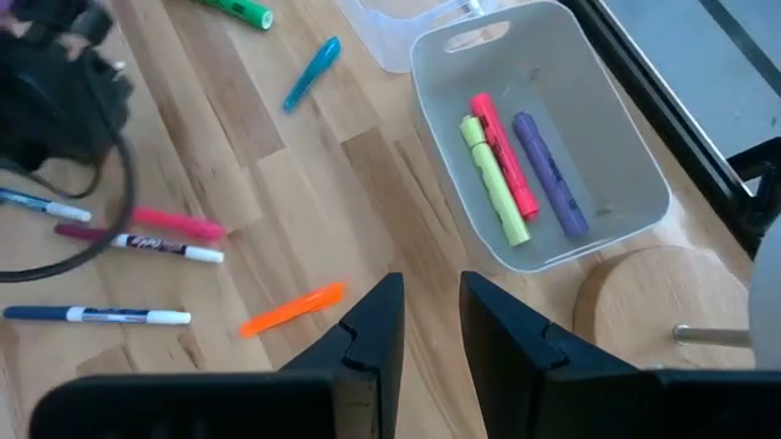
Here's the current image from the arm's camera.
- left/right shift for the orange marker located at x=326, y=296: left: 6.7 centimeters
- in-plane offset from the tool axis to the white bin located at x=538, y=71: right: 11.9 centimeters, then up: 5.7 centimeters
- L/R offset from the gripper to the pink marker located at x=201, y=229: left: 17.2 centimeters
- the pink marker located at x=201, y=229 depth along approach from the fingertips: 20.7 centimeters
- the yellow-green marker located at x=514, y=226 separation from fingertips: 23.6 centimeters
- vertical aim offset for the orange marker located at x=326, y=296, gripper frame: down: 11.4 centimeters
